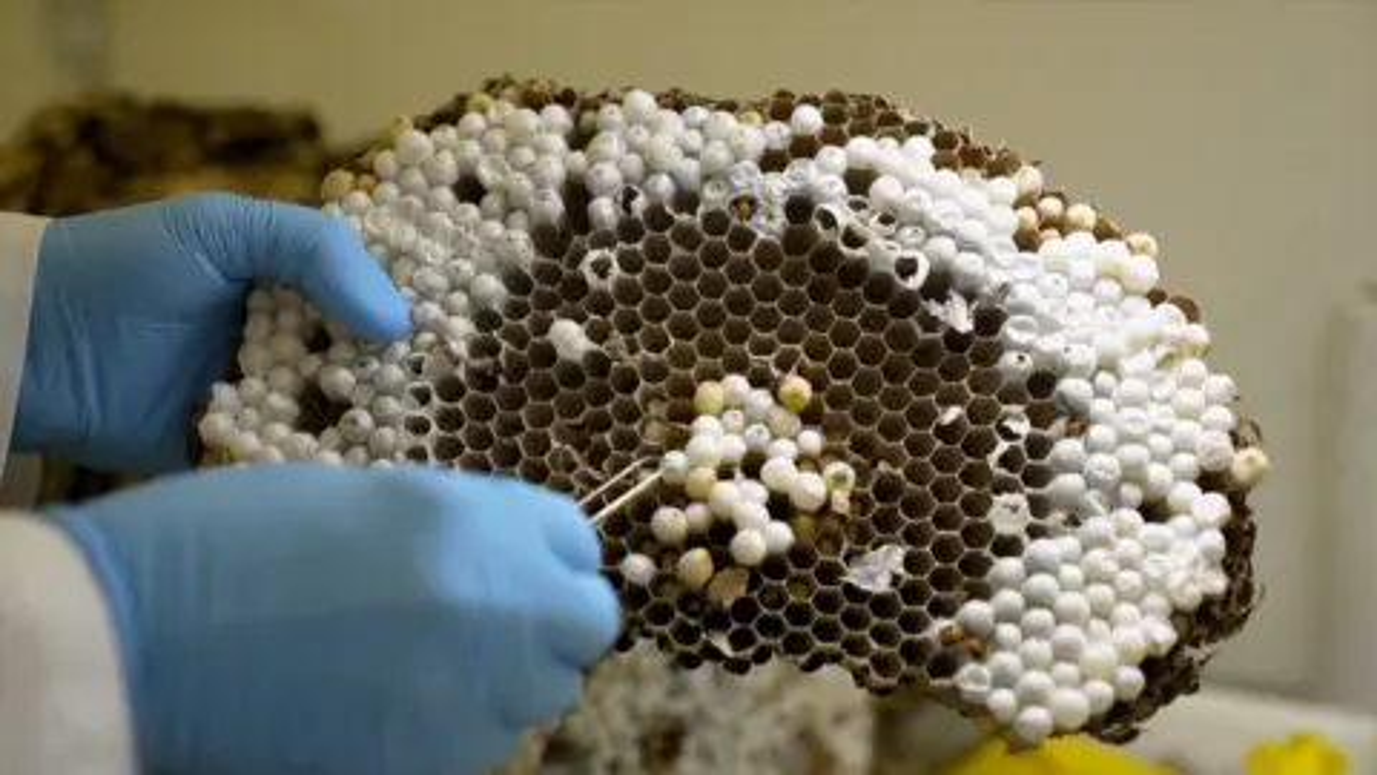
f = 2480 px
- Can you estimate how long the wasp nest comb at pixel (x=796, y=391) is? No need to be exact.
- 25 centimetres
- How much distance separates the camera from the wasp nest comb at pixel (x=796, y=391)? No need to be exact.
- 62 centimetres
